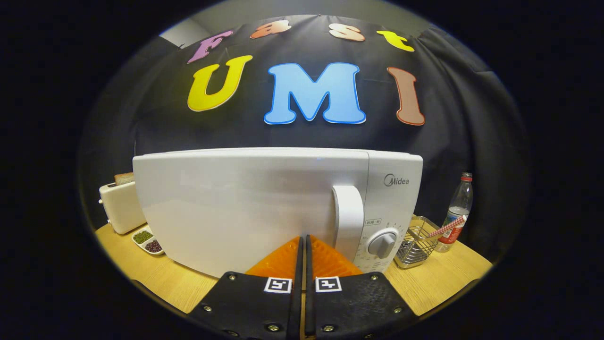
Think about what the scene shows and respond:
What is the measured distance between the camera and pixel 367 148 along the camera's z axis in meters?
0.468

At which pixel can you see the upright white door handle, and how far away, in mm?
(348,217), 113 mm

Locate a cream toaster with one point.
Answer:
(120,206)

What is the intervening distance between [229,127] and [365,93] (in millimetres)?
493

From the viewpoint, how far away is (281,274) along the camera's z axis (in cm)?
8.0

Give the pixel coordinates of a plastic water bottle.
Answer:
(457,213)

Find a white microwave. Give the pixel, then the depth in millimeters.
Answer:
(236,203), 131 millimeters

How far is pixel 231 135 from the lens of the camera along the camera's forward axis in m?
0.478

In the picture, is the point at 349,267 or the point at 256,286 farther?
the point at 349,267

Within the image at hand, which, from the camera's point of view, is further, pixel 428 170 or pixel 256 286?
pixel 428 170

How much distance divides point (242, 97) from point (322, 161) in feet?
1.682

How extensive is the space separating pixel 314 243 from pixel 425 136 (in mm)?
607

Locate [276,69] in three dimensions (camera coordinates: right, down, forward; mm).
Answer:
(-108, -452, 432)

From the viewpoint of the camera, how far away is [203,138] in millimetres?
481

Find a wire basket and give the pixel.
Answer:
[418, 241]

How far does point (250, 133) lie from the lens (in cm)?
47.5

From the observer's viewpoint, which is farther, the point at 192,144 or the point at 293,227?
the point at 192,144

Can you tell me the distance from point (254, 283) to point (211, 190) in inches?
4.14

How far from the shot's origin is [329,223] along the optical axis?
0.451ft

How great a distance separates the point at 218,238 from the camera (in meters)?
0.140

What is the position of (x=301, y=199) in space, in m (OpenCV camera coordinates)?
(-0.004, 0.023, 0.132)

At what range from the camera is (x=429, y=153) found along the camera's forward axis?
455 mm

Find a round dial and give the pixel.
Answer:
[382, 242]
